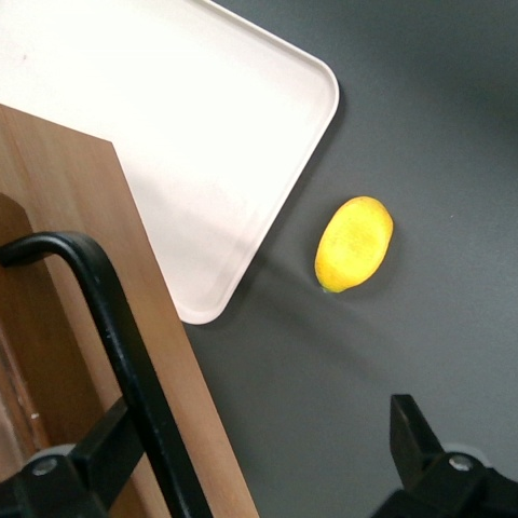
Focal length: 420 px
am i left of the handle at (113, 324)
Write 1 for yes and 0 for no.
0

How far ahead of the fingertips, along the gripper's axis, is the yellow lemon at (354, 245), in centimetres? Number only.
19.2

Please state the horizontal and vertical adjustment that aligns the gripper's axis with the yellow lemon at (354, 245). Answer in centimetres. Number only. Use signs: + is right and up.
+6.1, +4.1

